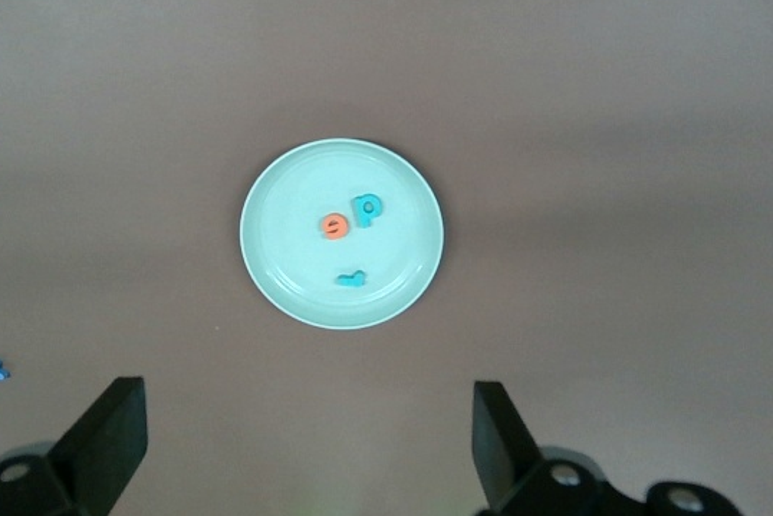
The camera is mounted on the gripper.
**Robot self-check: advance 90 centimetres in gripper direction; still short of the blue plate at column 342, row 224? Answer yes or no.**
no

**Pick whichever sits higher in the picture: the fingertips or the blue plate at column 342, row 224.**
the blue plate at column 342, row 224

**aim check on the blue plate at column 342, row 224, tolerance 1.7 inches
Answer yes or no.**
yes

